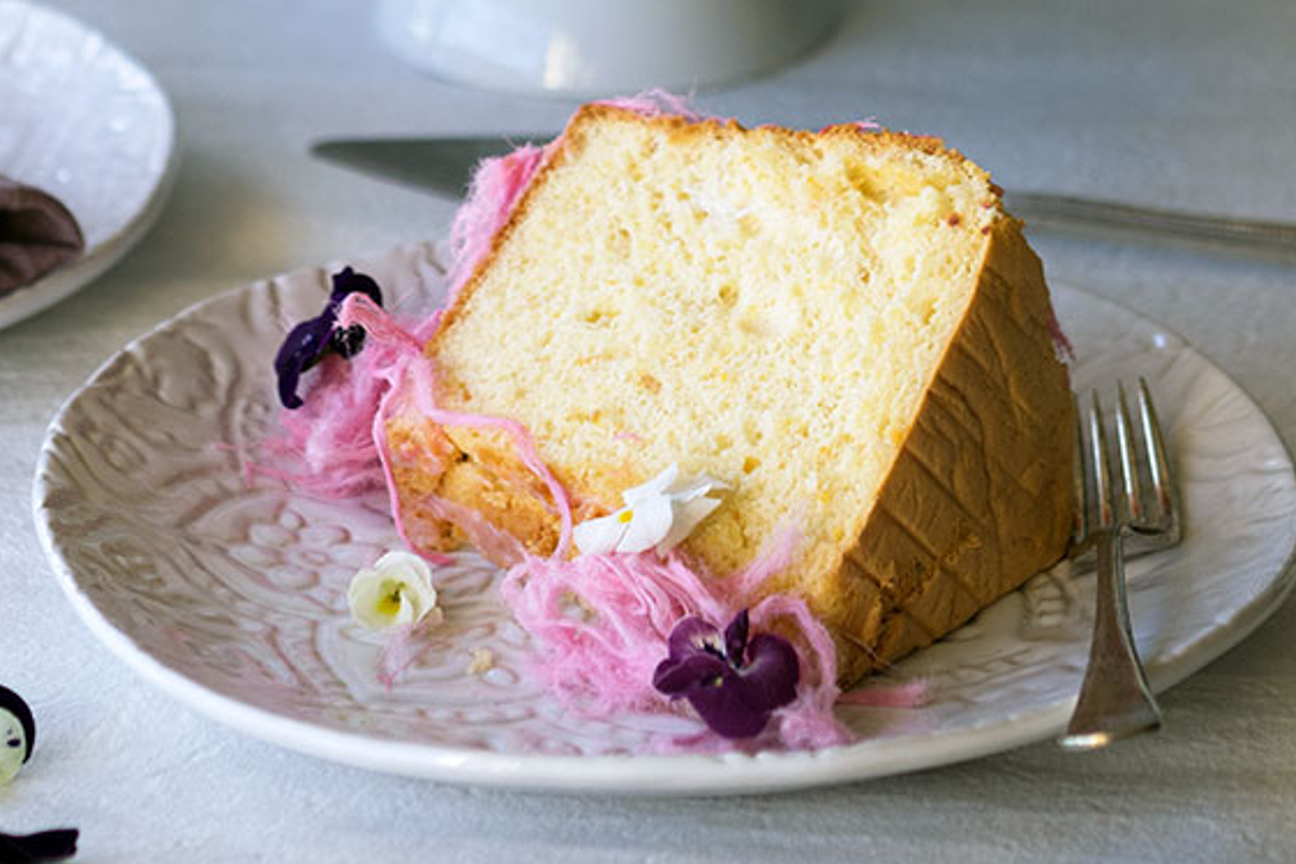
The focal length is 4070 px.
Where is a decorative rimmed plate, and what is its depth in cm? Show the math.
Position in the image: (472, 684)
Edge pixels: (47, 546), (1276, 601)
Size in pixels = sqrt((1276 - 47)^2 + (601 - 546)^2) = 1230 px
Real size: about 20.7 cm
Depth = focal length * real size / size in pixels = 4070 * 20.7 / 1230 = 68.5 cm
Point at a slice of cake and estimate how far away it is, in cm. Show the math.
Position in the image: (758, 373)
Edge pixels: (444, 322), (1068, 423)
Size in pixels = sqrt((1068 - 444)^2 + (423 - 322)^2) = 632 px
Real size: about 10.9 cm
Depth = focal length * real size / size in pixels = 4070 * 10.9 / 632 = 70.2 cm
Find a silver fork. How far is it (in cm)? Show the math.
Position in the image: (1112, 539)
Edge pixels: (1107, 742), (1140, 377)
Size in pixels = sqrt((1140 - 1107)^2 + (742 - 377)^2) = 366 px
Real size: about 6.3 cm
Depth = focal length * real size / size in pixels = 4070 * 6.3 / 366 = 70.1 cm
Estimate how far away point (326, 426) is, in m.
0.727
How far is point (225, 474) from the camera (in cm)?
72.7
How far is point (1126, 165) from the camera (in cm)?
91.1
